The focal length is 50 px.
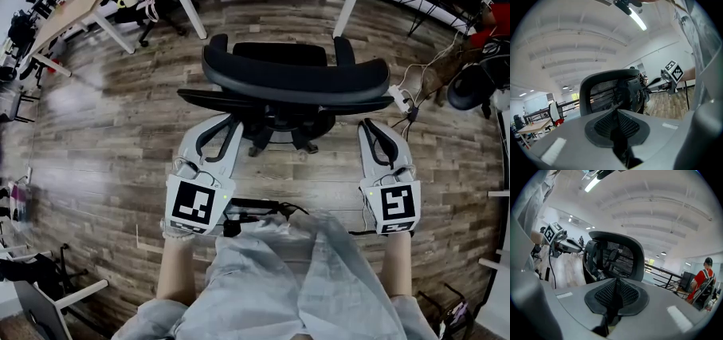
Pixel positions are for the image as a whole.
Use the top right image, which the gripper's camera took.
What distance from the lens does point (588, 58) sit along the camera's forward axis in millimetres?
3456

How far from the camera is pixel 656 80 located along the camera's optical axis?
22.9 cm

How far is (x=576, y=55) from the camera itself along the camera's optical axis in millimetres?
2616

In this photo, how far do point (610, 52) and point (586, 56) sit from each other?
186.2 centimetres

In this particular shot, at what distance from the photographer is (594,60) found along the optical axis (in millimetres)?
3836

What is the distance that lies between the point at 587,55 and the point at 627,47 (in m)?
2.93

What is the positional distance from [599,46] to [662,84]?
3764 millimetres

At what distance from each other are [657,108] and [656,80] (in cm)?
167.2

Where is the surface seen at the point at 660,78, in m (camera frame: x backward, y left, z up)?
(-0.214, -0.228, 0.035)

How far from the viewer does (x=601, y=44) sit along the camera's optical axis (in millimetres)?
2587

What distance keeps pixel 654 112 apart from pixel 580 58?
16.649ft

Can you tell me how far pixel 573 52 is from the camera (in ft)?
7.55

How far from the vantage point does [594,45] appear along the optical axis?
247.2 cm

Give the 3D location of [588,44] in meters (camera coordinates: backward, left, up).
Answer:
(-2.193, 1.617, 2.318)

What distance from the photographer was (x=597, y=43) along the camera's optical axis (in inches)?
92.21

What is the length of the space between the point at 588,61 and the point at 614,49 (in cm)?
235.9

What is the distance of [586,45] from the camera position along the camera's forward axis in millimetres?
2192

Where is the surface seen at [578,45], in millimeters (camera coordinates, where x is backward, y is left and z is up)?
(-1939, 2058, 2158)
